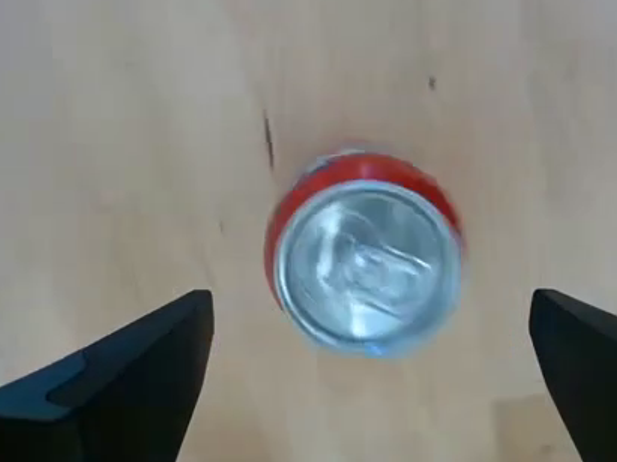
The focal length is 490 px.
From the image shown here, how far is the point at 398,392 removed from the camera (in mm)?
289

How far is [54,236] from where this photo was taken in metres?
0.274

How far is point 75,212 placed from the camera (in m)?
0.269

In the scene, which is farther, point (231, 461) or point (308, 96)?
point (231, 461)

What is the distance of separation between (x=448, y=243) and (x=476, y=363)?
172 millimetres

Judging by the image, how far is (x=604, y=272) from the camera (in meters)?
0.263

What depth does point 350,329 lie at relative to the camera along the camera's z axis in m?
0.145

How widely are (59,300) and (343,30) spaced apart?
21.8cm

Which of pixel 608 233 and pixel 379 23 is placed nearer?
pixel 379 23

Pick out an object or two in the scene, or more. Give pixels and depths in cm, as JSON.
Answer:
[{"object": "red can", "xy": [364, 251], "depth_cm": 13.9}]

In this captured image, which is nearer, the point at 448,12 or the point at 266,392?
the point at 448,12

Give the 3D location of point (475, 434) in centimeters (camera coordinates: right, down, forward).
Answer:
(10.2, 12.4, 29.4)

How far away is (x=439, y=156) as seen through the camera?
25.1 cm

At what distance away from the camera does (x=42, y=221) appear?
0.891 feet

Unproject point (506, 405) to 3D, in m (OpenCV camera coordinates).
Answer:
(0.119, 0.105, 0.288)

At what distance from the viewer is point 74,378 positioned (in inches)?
2.62

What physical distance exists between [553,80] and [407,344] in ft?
0.560

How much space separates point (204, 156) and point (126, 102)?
0.158 ft
